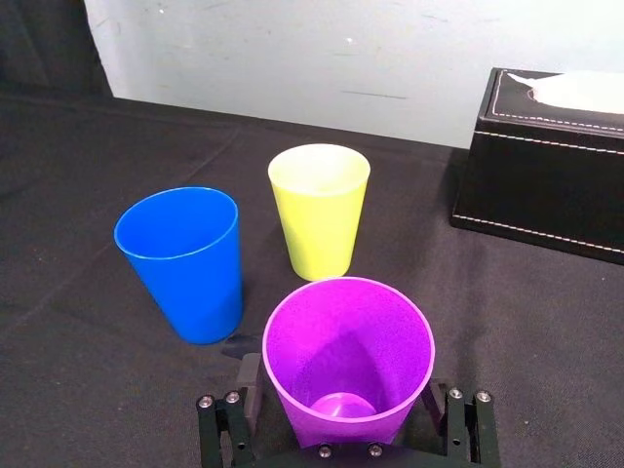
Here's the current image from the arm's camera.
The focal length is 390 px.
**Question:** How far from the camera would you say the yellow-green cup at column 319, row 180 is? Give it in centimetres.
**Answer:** I'd say 27.7 cm.

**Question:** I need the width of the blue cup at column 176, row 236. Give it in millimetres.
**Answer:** Around 56 mm, I'd say.

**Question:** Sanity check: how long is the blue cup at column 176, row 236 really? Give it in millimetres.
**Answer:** 91 mm, roughly.

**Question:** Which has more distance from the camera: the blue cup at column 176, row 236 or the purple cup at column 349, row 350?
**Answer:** The blue cup, it's more distant.

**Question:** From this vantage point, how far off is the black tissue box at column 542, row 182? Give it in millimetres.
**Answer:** It's 271 mm away.

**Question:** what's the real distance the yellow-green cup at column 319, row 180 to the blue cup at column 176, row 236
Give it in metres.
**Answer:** Around 0.105 m.

